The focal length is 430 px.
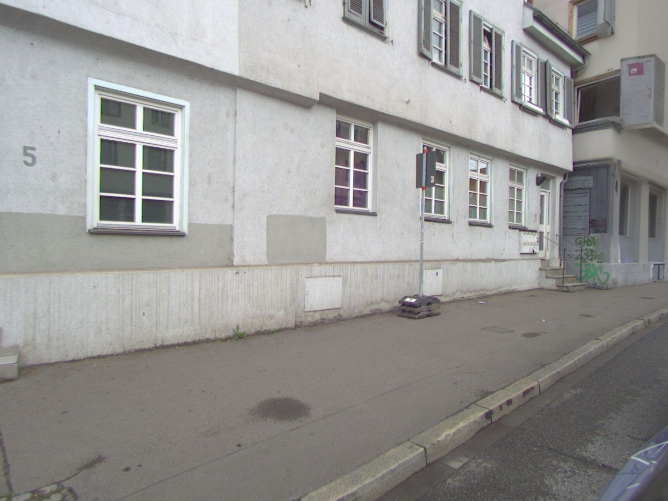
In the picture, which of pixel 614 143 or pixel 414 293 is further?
pixel 614 143

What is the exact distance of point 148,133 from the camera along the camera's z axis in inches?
204

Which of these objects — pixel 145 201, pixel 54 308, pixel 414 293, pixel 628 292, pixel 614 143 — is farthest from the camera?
pixel 614 143

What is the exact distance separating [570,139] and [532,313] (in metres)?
7.88

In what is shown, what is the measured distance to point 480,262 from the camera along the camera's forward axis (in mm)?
10609

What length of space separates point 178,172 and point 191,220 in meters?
0.64

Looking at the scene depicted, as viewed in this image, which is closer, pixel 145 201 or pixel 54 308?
pixel 54 308

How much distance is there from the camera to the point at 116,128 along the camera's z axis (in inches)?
194

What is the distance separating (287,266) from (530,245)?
874 centimetres

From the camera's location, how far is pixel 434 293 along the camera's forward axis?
924cm

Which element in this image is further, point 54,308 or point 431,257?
point 431,257

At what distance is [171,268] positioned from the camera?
5.26m

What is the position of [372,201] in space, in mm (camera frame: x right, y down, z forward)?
(713, -889, 8128)

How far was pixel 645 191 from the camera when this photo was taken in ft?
49.0

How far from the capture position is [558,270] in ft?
43.9

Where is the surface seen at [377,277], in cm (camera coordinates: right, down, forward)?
(79, 47, 796)

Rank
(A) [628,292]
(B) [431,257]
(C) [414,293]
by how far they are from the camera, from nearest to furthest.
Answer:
(C) [414,293]
(B) [431,257]
(A) [628,292]

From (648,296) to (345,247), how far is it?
9029 millimetres

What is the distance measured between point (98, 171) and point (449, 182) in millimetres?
7458

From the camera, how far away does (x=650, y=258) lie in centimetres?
1517

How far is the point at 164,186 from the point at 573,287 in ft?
38.0

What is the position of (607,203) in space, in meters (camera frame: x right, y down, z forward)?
(8.47, -1.41, 14.04)

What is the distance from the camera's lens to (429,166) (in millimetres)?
8003
